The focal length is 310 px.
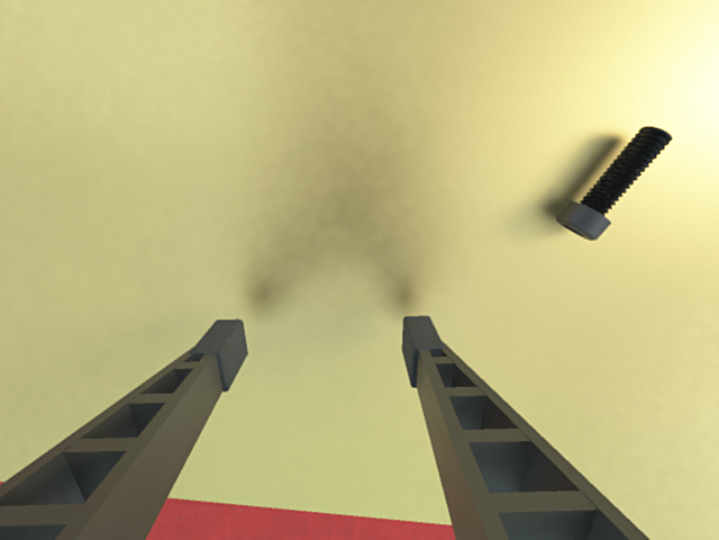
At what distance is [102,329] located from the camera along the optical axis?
0.11 metres

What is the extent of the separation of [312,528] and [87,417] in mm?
114

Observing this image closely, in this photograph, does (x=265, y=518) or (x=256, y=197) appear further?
(x=265, y=518)

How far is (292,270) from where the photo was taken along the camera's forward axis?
10.4 cm

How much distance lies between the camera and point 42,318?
0.11 meters

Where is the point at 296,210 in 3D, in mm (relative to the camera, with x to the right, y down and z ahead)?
(-20, -18, 97)

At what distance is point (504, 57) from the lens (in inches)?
3.22

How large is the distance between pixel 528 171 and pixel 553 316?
0.169 ft

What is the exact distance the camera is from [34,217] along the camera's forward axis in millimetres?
98

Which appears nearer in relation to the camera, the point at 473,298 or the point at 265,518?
the point at 473,298

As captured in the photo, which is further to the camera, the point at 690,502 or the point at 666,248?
the point at 690,502

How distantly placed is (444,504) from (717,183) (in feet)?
0.52

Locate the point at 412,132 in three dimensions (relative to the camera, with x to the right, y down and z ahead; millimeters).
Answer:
(15, -39, 88)

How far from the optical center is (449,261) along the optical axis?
102 mm

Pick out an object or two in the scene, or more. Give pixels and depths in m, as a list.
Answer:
- bolt (613, 183): 0.084 m

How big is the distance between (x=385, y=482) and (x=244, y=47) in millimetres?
169

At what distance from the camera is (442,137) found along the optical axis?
0.291ft

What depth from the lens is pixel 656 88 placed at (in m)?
0.08
